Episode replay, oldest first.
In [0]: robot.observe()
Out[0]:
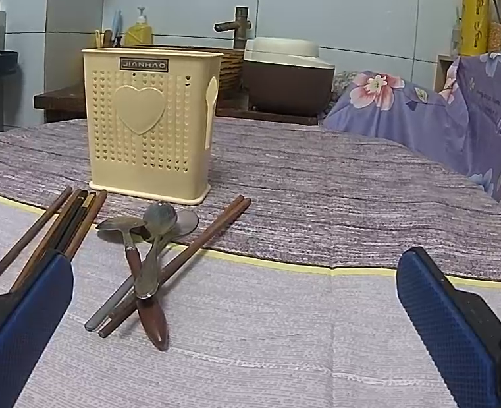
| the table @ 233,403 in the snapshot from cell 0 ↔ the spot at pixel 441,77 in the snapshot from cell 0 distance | 145.0 centimetres |
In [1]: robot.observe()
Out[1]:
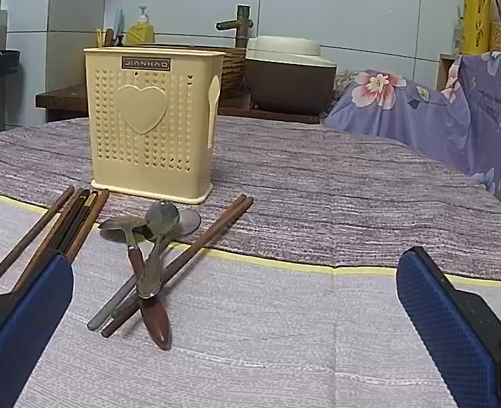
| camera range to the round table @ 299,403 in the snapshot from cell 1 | 19.1 centimetres |
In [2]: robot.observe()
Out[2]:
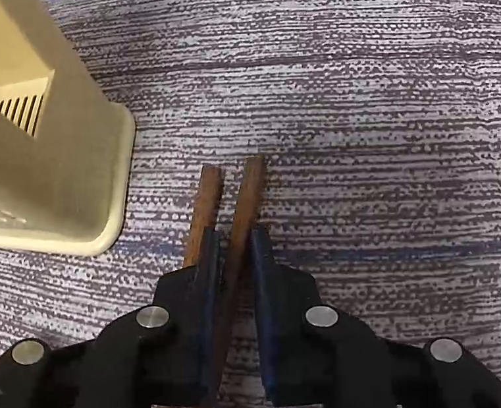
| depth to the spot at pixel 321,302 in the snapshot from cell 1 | 27.7 centimetres |
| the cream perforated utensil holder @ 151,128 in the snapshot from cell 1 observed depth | 39.7 centimetres |
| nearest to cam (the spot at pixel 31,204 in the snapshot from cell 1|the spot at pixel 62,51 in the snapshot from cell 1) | the spot at pixel 31,204 in the snapshot from cell 1 |
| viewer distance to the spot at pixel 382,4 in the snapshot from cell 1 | 127.3 centimetres |
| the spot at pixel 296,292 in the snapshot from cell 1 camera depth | 28.9 centimetres |
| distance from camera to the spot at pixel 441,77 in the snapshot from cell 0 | 132.5 centimetres |
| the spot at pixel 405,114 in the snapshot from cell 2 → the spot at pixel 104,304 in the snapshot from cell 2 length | 12.8 centimetres |
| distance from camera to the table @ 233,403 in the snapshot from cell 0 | 19.0 centimetres |
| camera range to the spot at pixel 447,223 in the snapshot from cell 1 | 39.9 centimetres |
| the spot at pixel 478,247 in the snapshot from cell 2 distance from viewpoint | 11.8 centimetres |
